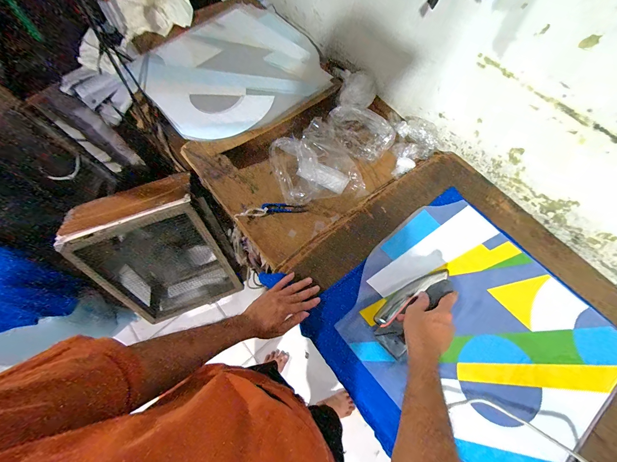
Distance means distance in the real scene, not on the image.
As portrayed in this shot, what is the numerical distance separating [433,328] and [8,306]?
1.515m

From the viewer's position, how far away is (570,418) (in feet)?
1.679

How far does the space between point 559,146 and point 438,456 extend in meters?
0.633

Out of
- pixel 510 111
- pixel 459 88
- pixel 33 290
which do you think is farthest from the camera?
pixel 33 290

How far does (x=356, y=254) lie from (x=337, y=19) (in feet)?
2.431

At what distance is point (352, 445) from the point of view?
109.5 cm

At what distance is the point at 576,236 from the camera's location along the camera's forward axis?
0.648 metres

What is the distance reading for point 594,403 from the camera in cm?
51.9

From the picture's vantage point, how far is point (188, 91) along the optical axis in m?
0.794

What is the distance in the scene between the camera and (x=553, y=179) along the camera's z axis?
2.027ft

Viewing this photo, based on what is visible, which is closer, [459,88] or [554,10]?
[554,10]

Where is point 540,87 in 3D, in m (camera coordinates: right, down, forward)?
(0.457, -0.284, 0.531)

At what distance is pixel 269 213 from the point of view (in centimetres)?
72.0

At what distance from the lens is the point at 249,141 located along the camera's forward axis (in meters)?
0.746

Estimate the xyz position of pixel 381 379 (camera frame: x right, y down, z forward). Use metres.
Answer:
(0.145, 0.295, 0.534)

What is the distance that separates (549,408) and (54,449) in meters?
0.853

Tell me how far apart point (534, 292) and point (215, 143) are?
884mm

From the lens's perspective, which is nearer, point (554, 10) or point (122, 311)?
point (554, 10)

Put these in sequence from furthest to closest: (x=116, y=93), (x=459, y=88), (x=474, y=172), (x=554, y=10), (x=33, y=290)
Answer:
(x=33, y=290) → (x=116, y=93) → (x=474, y=172) → (x=459, y=88) → (x=554, y=10)

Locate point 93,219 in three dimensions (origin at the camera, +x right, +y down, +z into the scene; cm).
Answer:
(-76.9, -4.0, 96.3)

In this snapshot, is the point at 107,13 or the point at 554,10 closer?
the point at 554,10

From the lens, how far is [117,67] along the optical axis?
2.602ft

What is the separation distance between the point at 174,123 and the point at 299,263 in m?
0.543
